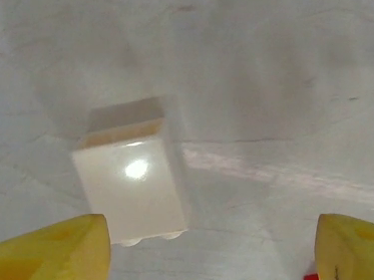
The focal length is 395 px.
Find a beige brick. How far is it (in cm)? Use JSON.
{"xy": [132, 186], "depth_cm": 13.4}
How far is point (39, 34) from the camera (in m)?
0.135
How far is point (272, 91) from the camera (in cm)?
14.0
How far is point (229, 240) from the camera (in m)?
0.159
